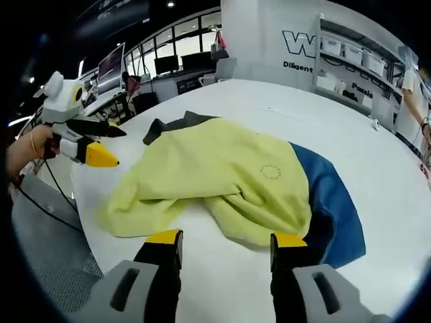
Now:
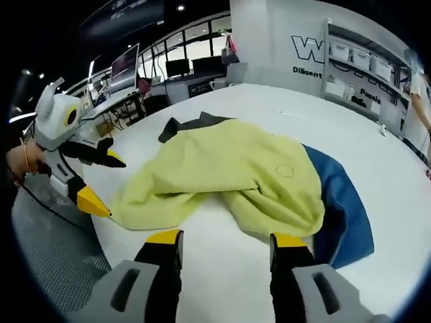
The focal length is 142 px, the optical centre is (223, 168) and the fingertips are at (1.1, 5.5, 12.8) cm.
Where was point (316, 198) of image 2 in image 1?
[302, 202]
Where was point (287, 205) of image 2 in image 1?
[272, 210]
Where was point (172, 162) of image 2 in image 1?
[156, 166]
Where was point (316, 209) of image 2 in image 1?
[302, 214]
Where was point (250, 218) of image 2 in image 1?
[233, 224]
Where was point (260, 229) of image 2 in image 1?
[243, 235]
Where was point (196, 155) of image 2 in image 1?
[179, 157]
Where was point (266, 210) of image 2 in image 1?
[249, 215]
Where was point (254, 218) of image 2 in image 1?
[237, 224]
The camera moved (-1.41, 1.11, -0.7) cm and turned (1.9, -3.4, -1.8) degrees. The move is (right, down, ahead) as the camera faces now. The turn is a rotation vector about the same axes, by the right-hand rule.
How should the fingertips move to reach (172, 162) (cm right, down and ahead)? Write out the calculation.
Match in image 1: (156, 166)
Lens distortion: small
Without the rotation = (156, 166) rotated by (-1.9, 3.4, 1.8) degrees = (166, 169)
Parallax in y = 169 - 162 = 7 px, too small to triangulate
Estimated depth: about 24.1 cm
Right of the camera: about -9.0 cm
Down from the camera: about -1.0 cm
From the fingertips = (right, down, depth) - fingertips = (-9.0, -1.0, 24.1) - (1.1, 5.5, 12.8) = (-10.1, -6.5, 11.3) cm
Between the fingers? no
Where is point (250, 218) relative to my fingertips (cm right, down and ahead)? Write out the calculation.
Match in image 1: (233, 224)
Lens distortion: small
Without the rotation = (233, 224) rotated by (-1.9, 3.4, 1.8) degrees = (240, 230)
Parallax in y = 230 - 218 = 12 px
Pixels from centre = 230 - 168 = 62 px
Depth = (focal length * move down - pixels from centre * move ahead) / parallax = (142 * 1.11 - 62 * (-0.7)) / 12 = (157.62 - (-43.4)) / 12 = 201.02 / 12 = 16.8 cm
Right of the camera: about 3.3 cm
Down from the camera: about 6.3 cm
From the fingertips = (right, down, depth) - fingertips = (3.3, 6.3, 16.8) - (1.1, 5.5, 12.8) = (2.2, 0.8, 4.0) cm
Between the fingers? no
